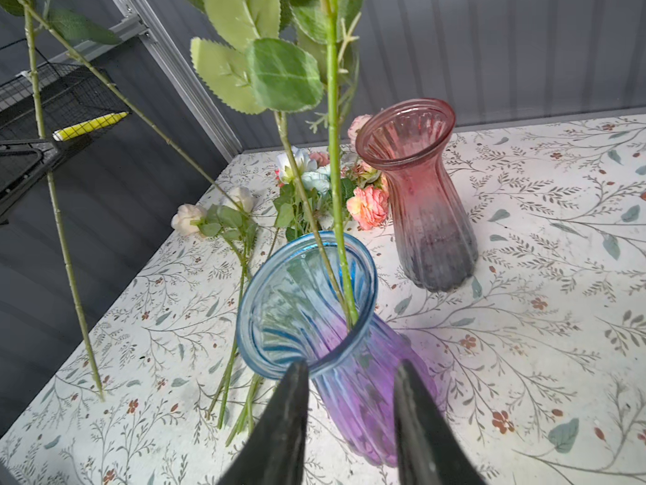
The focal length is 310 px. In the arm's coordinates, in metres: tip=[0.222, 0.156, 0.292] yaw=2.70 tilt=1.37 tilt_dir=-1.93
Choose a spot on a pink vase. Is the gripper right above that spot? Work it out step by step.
Pink vase: pixel (403, 138)
Going straight down, the gripper lands: below the image
Gap right in the image ≈ 0.032 m
Gap up in the image ≈ 0.264 m
Image right, in the arm's axes = (cos(yaw), sin(yaw)) = (cos(2.70), sin(2.70)) = (-0.904, 0.427)
Image up, in the arm's axes = (-sin(yaw), cos(yaw)) = (-0.427, -0.904)
Move = gap right × image right + gap up × image up = 0.032 × (-0.904, 0.427) + 0.264 × (-0.427, -0.904) = (-0.142, -0.225) m
New position = tip + move = (0.222, 0.156) + (-0.142, -0.225) = (0.080, -0.069) m
Distance to move = √((-0.142)² + (-0.225)²) = 0.266 m
Lined up (within 0.02 m)? 0.266 ≥ 0.02, so no
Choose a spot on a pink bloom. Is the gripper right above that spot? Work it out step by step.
Pink bloom: pixel (369, 204)
Going straight down, the gripper lands: below the image
Gap right in the image ≈ -0.048 m
Gap up in the image ≈ 0.350 m
Image right, in the arm's axes = (cos(yaw), sin(yaw)) = (cos(2.70), sin(2.70)) = (-0.904, 0.427)
Image up, in the arm's axes = (-sin(yaw), cos(yaw)) = (-0.427, -0.904)
Move = gap right × image right + gap up × image up = -0.048 × (-0.904, 0.427) + 0.350 × (-0.427, -0.904) = (-0.106, -0.337) m
New position = tip + move = (0.222, 0.156) + (-0.106, -0.337) = (0.116, -0.181) m
Distance to move = √((-0.106)² + (-0.337)²) = 0.353 m
Lined up (within 0.02 m)? 0.353 ≥ 0.02, so no
